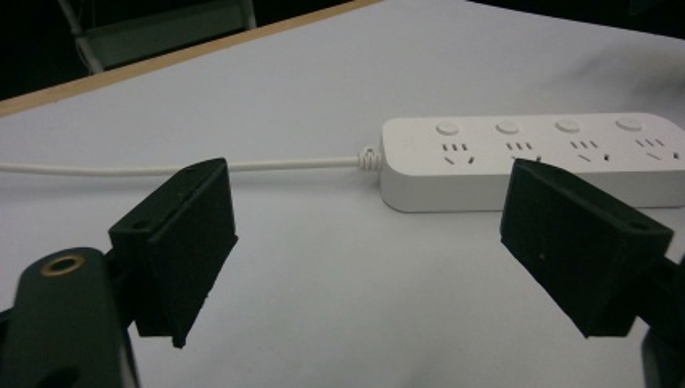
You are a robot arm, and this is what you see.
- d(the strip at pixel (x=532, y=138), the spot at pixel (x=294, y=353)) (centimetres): 20.1
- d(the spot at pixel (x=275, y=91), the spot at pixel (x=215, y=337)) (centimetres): 27.0
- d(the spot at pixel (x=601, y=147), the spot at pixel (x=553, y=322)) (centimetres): 12.6
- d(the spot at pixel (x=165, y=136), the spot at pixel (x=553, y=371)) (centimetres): 32.5
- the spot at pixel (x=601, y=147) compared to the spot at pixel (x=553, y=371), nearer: spot at pixel (x=553, y=371)
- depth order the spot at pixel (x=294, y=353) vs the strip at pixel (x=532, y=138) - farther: strip at pixel (x=532, y=138)
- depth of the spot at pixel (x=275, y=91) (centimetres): 37.2
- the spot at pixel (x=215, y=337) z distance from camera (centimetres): 17.1
